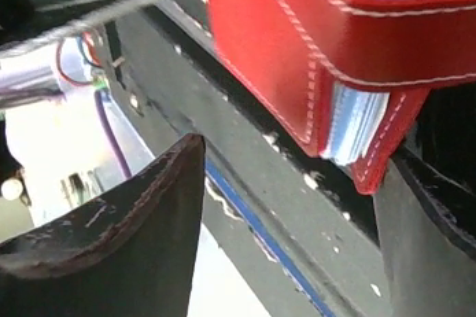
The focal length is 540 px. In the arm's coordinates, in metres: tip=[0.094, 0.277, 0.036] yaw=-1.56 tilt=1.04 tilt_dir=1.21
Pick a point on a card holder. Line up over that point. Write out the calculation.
Card holder: pixel (395, 44)
Where the gripper would land: (357, 123)
Error right in the image: about 0.043 m
Error up in the image: about 0.053 m
Image right, in the arm's axes = (cos(yaw), sin(yaw)) = (cos(-1.56), sin(-1.56)) = (0.011, -1.000)
Image up, in the arm's axes = (-sin(yaw), cos(yaw)) = (1.000, 0.011)
Move = error right * image right + error up * image up = 0.043 * (0.011, -1.000) + 0.053 * (1.000, 0.011) = (0.053, -0.042) m
Goal = tip + move = (0.094, 0.277) + (0.053, -0.042) = (0.147, 0.235) m
Length of the move = sqrt(0.053^2 + (-0.042)^2) = 0.068 m
Lined up before the move (within 0.02 m)? 0.068 >= 0.02, so no
